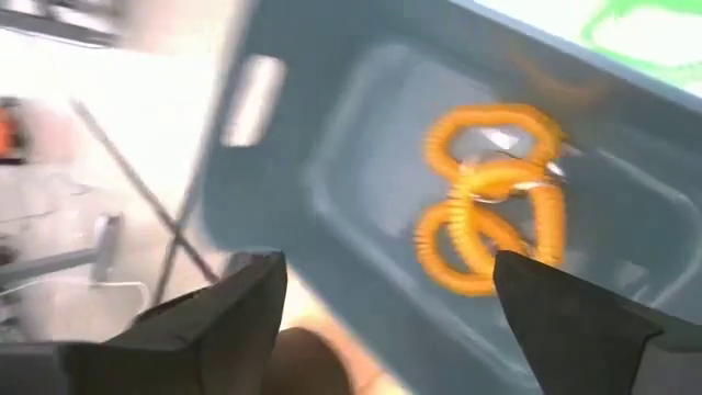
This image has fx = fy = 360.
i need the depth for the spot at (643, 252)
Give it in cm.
13.6
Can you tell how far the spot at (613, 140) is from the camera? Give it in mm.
135
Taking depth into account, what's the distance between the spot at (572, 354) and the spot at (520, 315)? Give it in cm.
1.8
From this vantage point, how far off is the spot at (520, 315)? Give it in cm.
9.1
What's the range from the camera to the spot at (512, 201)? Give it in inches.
6.3
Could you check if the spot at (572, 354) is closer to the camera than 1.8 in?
no
